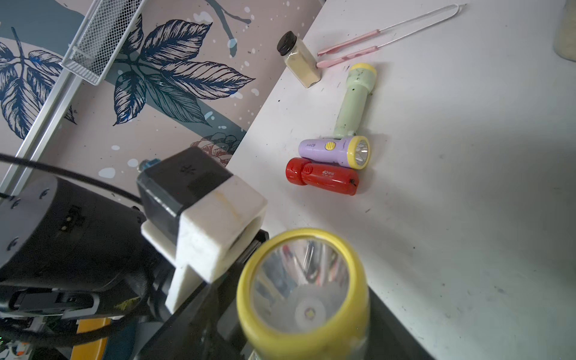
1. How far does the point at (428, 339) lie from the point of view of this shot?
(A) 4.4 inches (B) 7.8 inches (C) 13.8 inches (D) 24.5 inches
(B)
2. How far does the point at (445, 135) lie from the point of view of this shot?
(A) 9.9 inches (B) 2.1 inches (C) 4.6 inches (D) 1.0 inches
(A)
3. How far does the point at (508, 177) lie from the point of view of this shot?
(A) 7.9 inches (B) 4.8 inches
(A)
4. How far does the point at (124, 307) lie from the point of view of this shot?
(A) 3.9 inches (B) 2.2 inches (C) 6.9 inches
(C)
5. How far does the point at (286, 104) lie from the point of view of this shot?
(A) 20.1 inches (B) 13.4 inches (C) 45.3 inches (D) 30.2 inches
(A)
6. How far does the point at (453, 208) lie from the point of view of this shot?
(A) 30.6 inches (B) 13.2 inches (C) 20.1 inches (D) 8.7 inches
(D)
